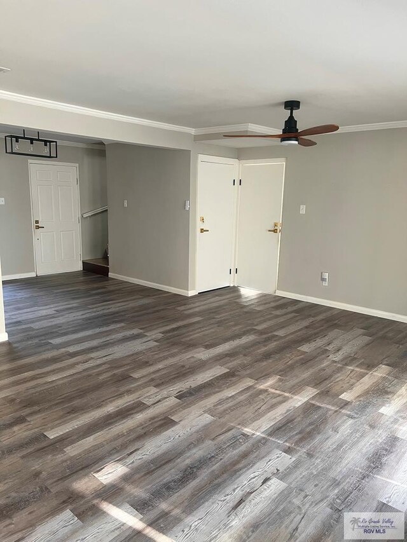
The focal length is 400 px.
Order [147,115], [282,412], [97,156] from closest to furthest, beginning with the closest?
[282,412]
[147,115]
[97,156]

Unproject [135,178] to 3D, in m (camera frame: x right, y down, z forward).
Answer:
(-1.09, -1.49, 6.37)

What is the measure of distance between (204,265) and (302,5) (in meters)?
4.38

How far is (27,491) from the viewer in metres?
2.04

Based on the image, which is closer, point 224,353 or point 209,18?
point 209,18

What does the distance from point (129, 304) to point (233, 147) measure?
2.86 meters

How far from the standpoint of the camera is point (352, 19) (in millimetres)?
2016

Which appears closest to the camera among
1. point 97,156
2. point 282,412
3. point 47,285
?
point 282,412

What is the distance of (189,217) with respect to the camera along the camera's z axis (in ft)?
18.8

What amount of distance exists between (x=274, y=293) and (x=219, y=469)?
160 inches

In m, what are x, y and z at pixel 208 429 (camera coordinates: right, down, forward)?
(0.03, 1.04, 2.60)

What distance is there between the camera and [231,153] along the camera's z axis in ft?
20.2

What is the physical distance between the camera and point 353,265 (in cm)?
518

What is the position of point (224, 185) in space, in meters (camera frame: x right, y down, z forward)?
(0.32, -1.32, 6.12)

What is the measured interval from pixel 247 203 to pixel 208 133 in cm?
136

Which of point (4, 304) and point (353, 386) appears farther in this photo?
point (4, 304)

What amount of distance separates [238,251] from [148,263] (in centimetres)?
148

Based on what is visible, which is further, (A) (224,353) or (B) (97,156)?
(B) (97,156)

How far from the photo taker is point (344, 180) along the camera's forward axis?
5.14 metres

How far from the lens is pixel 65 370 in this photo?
344 centimetres

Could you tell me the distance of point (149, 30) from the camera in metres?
2.21

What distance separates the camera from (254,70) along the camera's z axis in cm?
283

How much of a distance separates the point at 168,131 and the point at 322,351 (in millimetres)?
3369
